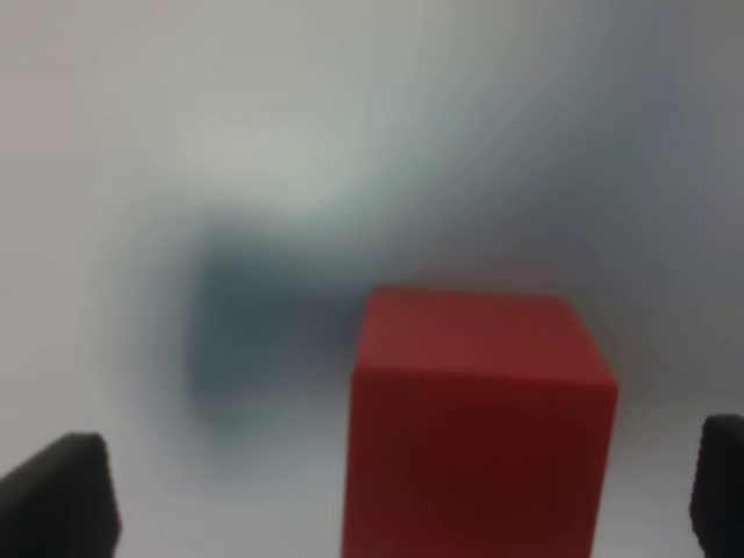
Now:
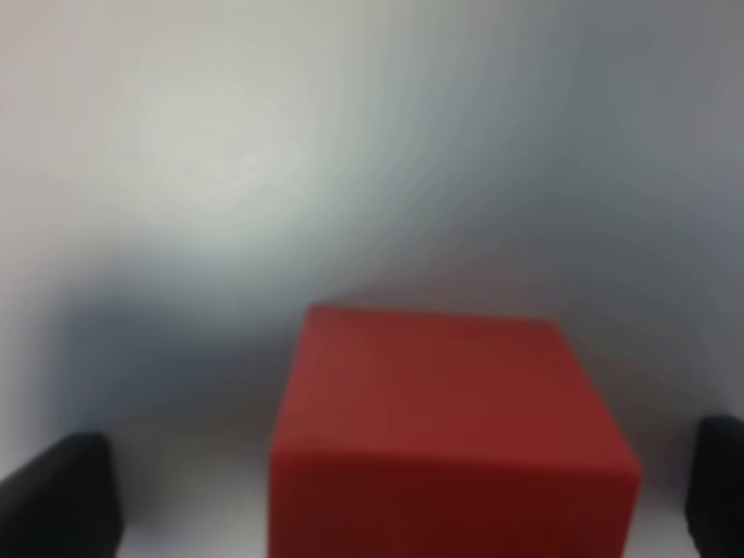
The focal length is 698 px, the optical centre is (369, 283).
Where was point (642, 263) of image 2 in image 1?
[629, 251]
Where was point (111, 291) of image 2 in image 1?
[230, 276]
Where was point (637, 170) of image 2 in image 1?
[622, 181]
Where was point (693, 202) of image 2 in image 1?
[666, 205]
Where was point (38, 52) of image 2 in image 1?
[187, 103]
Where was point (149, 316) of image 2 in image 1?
[257, 296]
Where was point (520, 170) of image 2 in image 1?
[534, 182]
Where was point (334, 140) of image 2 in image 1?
[396, 162]
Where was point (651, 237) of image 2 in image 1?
[635, 232]
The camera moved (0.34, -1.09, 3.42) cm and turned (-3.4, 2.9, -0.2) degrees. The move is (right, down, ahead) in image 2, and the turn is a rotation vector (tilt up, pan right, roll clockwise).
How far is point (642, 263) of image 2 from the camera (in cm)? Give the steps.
Same point in image 1: (629, 251)
Lens distortion: small
Corrected for the turn = (629, 251) rotated by (3.4, -2.9, 0.2) degrees = (591, 211)
Disparity in y = 211 − 263 = -52 px
Pixels from centre = 211 − 283 = -72 px
Depth = (focal length × move down − pixels from centre × move ahead) / disparity = (698 × (-1.09) − (-72) × 3.42) / (-52) = (-760.82 − (-246.24)) / (-52) = -514.58 / (-52) = 9.9 cm
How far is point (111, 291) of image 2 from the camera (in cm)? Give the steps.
Same point in image 1: (230, 276)
Lens distortion: small
Corrected for the turn = (230, 276) rotated by (3.4, -2.9, 0.2) degrees = (193, 234)
Disparity in x = 193 − 111 = 82 px
Pixels from centre = 193 − 369 = -176 px
Depth = (focal length × move right − pixels from centre × move ahead) / disparity = (698 × 0.34 − (-176) × 3.42) / 82 = (237.32 − (-601.92)) / 82 = 839.24 / 82 = 10.2 cm
